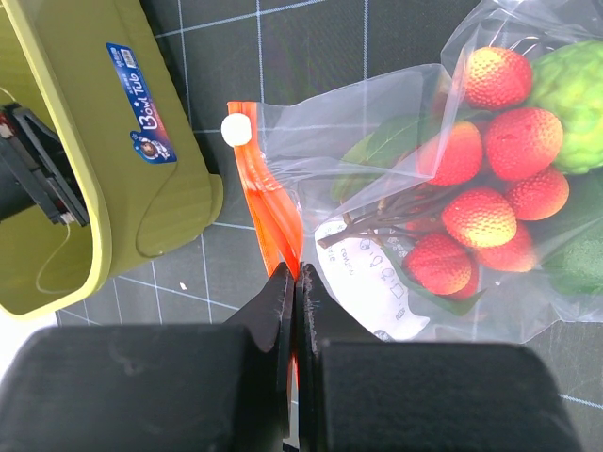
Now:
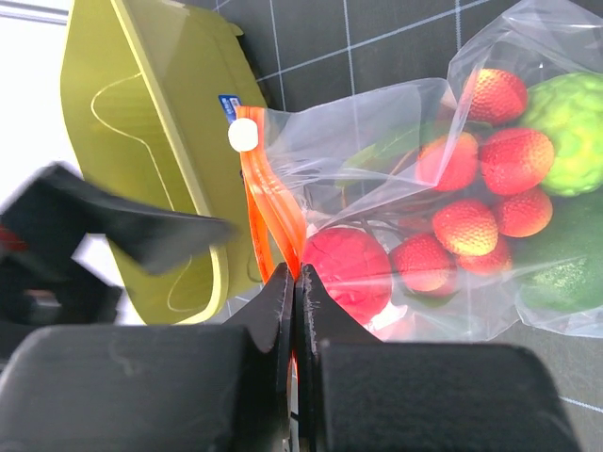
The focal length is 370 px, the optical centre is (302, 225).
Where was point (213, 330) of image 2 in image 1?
on the gripper
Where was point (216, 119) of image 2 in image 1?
[103, 70]
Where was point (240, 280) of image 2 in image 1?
[126, 254]
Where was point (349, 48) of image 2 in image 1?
[258, 13]
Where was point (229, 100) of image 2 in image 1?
[119, 51]
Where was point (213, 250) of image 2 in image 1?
[94, 222]
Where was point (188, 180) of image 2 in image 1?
[63, 135]
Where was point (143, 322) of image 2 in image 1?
[2, 307]
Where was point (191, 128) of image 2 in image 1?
[69, 75]
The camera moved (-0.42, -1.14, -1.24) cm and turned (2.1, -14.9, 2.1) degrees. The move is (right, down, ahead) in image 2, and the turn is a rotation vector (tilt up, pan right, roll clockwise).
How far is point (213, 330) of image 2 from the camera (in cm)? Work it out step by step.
Same point in image 1: it moves with the camera, so can't triangulate
Depth ≈ 3.5 cm
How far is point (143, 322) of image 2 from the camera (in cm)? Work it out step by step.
Same point in image 1: (2, 307)
Lens distortion: small
With the camera's turn undone = (2, 307) rotated by (-2.1, 14.9, -2.1) degrees = (137, 316)
Parallax in x = 137 - 143 = -6 px, too small to triangulate
Depth ≈ 48.2 cm
